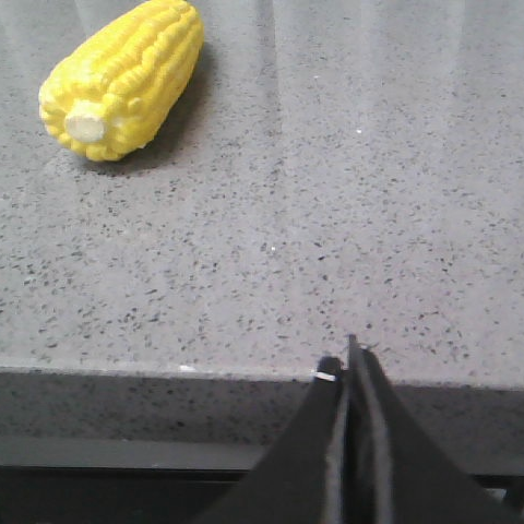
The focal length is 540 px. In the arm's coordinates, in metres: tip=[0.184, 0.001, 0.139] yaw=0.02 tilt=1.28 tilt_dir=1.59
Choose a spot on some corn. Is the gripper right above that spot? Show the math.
Corn: pixel (107, 98)
Where the gripper would land: (356, 484)
Error right in the image ~ -0.101 m
Error up in the image ~ 0.148 m
Image right, in the arm's axes = (cos(yaw), sin(yaw)) = (cos(0.02), sin(0.02)) = (1.000, 0.020)
Image up, in the arm's axes = (-sin(yaw), cos(yaw)) = (-0.020, 1.000)
Move = error right * image right + error up * image up = -0.101 * (1.000, 0.020) + 0.148 * (-0.020, 1.000) = (-0.104, 0.146) m
Goal = tip + move = (0.184, 0.001) + (-0.104, 0.146) = (0.080, 0.147) m
Length of the move = sqrt((-0.104)**2 + 0.146**2) = 0.179 m
Lined up (within 0.02 m)? 0.179 >= 0.02, so no
